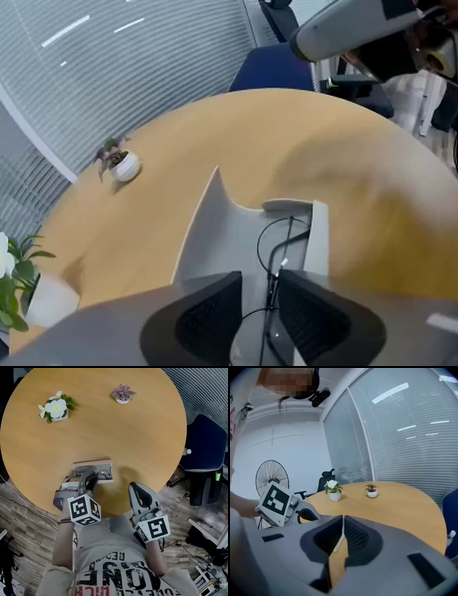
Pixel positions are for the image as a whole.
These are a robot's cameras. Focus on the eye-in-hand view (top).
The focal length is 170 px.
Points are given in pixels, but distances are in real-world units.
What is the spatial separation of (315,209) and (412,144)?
0.566 feet

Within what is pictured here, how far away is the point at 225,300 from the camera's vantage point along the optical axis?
0.256 ft

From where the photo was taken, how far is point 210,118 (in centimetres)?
40.8

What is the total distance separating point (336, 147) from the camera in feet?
0.631

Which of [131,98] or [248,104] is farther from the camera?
[131,98]

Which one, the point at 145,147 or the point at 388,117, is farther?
the point at 388,117

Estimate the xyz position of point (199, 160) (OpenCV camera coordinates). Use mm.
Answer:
(-51, -39, 294)

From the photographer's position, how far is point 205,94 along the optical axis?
82.7 cm

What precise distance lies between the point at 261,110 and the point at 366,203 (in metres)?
0.280

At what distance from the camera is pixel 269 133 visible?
0.269 m

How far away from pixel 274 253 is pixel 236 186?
0.326 ft

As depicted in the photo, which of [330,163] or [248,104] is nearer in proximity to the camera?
[330,163]

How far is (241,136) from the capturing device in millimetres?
292

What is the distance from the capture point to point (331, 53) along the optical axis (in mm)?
80

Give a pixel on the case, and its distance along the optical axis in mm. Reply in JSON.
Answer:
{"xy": [210, 243], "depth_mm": 149}

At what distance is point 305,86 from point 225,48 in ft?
1.741

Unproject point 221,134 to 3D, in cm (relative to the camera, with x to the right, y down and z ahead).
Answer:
(-1.7, -9.2, 32.7)

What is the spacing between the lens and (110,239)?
0.247m
